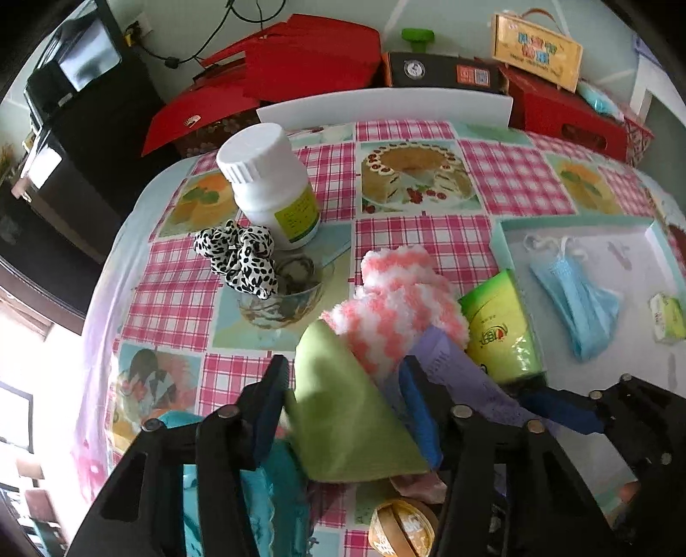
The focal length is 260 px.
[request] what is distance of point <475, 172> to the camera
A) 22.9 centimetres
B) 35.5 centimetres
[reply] A
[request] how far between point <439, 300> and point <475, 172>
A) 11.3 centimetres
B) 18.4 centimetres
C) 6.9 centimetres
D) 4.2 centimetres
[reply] B
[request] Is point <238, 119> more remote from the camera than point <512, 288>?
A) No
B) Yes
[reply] B
